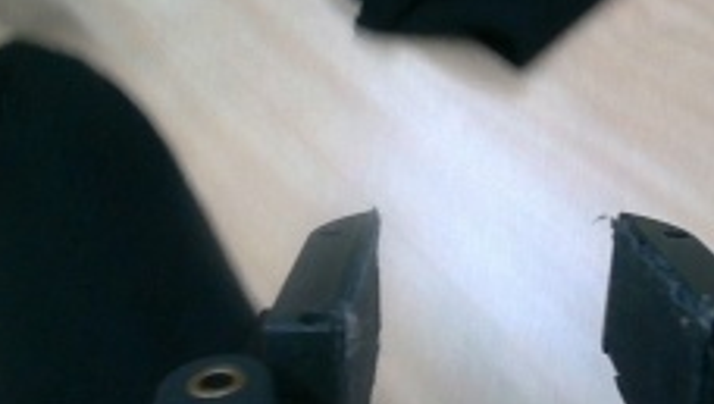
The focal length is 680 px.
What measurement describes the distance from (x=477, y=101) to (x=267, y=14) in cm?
8.6

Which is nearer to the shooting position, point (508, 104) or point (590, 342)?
point (590, 342)

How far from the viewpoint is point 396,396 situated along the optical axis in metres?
0.168

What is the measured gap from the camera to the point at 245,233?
0.201 m

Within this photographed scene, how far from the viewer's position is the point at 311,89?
23.0cm

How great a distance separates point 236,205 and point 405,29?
8.2 cm

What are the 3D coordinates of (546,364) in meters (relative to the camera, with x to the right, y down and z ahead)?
(0.048, 0.041, 0.167)

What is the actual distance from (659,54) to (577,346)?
11.1cm

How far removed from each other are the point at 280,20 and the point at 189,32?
0.032 metres

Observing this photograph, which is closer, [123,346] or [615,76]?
[123,346]

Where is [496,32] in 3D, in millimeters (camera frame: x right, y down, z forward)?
(44, -53, 216)

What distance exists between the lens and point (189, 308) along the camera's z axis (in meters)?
0.185

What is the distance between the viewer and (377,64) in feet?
0.765

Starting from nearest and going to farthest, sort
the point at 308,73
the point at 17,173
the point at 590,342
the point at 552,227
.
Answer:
the point at 590,342, the point at 552,227, the point at 17,173, the point at 308,73

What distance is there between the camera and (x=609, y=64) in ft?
0.728

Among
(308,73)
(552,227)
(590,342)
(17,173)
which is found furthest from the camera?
(308,73)

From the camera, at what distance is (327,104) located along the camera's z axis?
0.740ft

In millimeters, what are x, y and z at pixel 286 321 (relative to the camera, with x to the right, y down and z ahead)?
(-8, 13, 76)

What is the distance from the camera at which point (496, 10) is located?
0.711 ft

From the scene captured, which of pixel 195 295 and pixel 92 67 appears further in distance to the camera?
pixel 92 67

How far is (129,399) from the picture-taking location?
0.565 feet

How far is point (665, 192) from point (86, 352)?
16.5cm

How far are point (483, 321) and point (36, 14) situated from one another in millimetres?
203
